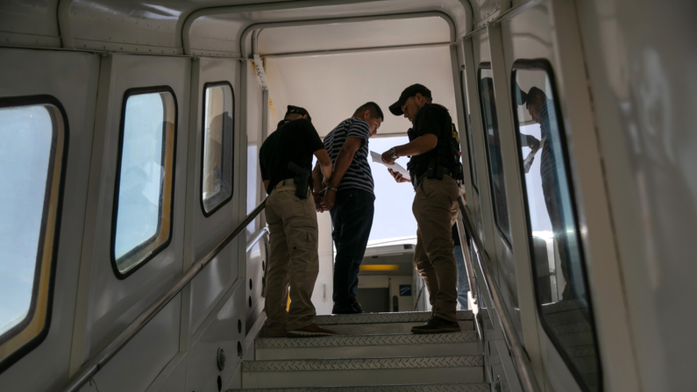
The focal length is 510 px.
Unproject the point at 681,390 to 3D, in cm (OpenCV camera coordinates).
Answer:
(78, 45, 120)

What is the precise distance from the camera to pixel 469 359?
3.21 m

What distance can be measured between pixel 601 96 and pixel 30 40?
79.0 inches

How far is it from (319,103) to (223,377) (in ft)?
11.9

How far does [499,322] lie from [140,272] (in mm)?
1740

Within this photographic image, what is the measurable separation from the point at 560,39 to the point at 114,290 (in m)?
2.03

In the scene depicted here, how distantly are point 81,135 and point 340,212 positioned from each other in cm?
240

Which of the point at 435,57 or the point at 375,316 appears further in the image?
the point at 435,57

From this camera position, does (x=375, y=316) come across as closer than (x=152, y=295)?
No

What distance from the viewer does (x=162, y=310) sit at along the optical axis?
8.68 ft

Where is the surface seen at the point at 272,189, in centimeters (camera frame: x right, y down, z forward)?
(-57, -5, 386)

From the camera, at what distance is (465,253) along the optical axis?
444 cm

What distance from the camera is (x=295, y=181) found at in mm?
3678

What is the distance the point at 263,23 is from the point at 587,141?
324 centimetres

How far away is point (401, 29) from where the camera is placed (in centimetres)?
493

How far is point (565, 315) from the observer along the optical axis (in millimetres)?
1808

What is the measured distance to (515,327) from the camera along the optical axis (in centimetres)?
243

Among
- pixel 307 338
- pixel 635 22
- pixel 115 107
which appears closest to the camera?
pixel 635 22

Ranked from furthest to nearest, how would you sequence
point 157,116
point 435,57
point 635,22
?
point 435,57 > point 157,116 > point 635,22

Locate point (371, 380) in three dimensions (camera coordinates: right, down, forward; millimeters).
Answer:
(144, 1160, 3236)

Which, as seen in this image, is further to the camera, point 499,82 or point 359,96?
point 359,96

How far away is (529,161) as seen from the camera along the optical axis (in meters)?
2.12

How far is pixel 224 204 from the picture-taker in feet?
12.1
